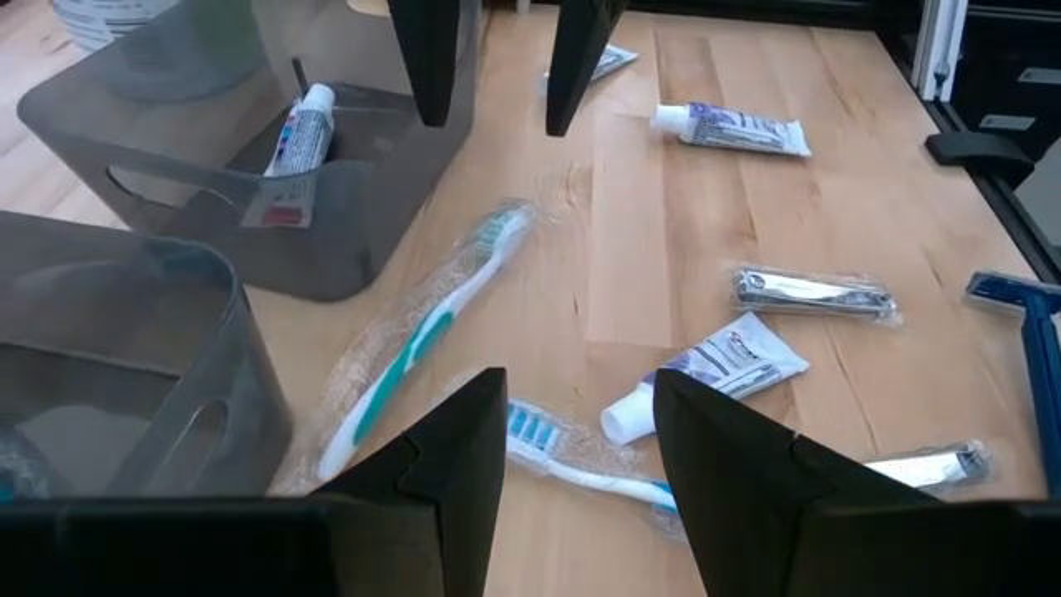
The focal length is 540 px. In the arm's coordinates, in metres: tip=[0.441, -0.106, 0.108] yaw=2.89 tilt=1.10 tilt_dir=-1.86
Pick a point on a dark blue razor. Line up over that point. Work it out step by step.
Dark blue razor: at (992, 287)
Where the gripper would land: (545, 565)
Error right in the picture ≈ 0.223 m
Error up in the picture ≈ 0.125 m
Picture right, in the arm's axes = (cos(yaw), sin(yaw)) = (cos(2.89), sin(2.89)) = (-0.969, 0.249)
Picture up, in the arm's axes = (-sin(yaw), cos(yaw)) = (-0.249, -0.969)
Move = error right · picture right + error up · picture up = 0.223 · (-0.969, 0.249) + 0.125 · (-0.249, -0.969) = (-0.247, -0.066) m
New position = tip + move = (0.441, -0.106) + (-0.247, -0.066) = (0.194, -0.172) m
Length of the move = √((-0.247)² + (-0.066)²) = 0.256 m
Already lined up (within 0.02 m)? 0.256 ≥ 0.02, so no
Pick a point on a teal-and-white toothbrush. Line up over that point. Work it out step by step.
Teal-and-white toothbrush: at (503, 231)
Where the gripper would land: (545, 565)
Error right in the picture ≈ -0.021 m
Error up in the picture ≈ 0.154 m
Picture right, in the arm's axes = (cos(yaw), sin(yaw)) = (cos(2.89), sin(2.89)) = (-0.969, 0.249)
Picture up, in the arm's axes = (-sin(yaw), cos(yaw)) = (-0.249, -0.969)
Move = error right · picture right + error up · picture up = -0.021 · (-0.969, 0.249) + 0.154 · (-0.249, -0.969) = (-0.018, -0.154) m
New position = tip + move = (0.441, -0.106) + (-0.018, -0.154) = (0.423, -0.260) m
Length of the move = √((-0.018)² + (-0.154)²) = 0.155 m
Already lined up (within 0.02 m)? 0.155 ≥ 0.02, so no
